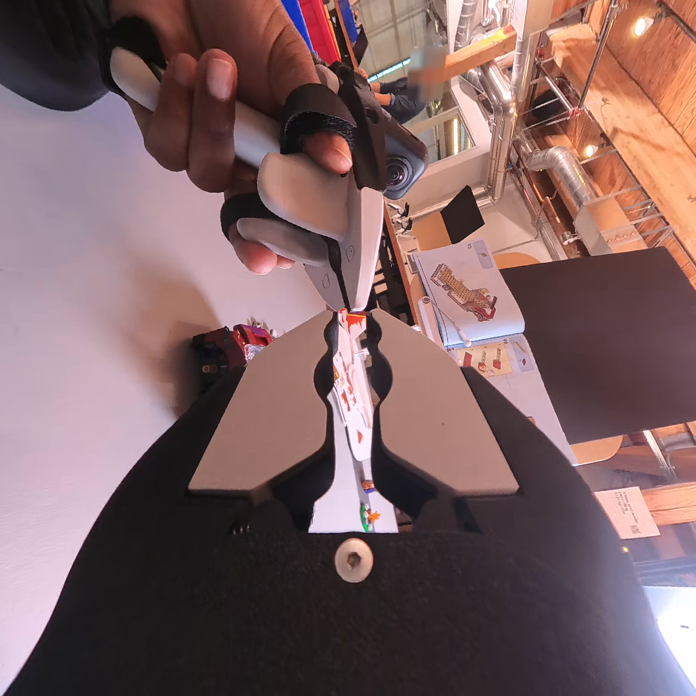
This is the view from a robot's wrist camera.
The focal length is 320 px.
1. i need the depth for the spot at pixel column 658, row 219
Roughly is fine.
Around 312 centimeters
2. Find the depth of the spot at pixel column 271, row 278. Roughly is fine.
Around 36 centimeters
3. Range to the spot at pixel column 646, row 320? Roughly is fine.
Around 50 centimeters
4. Find the depth of the spot at pixel column 165, row 446. Roughly is fine.
Around 7 centimeters
5. Tell me which of the spot at pixel column 328, row 139 and the spot at pixel column 420, row 373 is more distant from the lens.
The spot at pixel column 328, row 139
6. Say the depth of the spot at pixel column 505, row 345. Roughly is fine.
Around 48 centimeters
7. Determine the distance from the spot at pixel column 420, row 373 to the spot at pixel column 658, row 219. Roughly is fine.
Around 452 centimeters
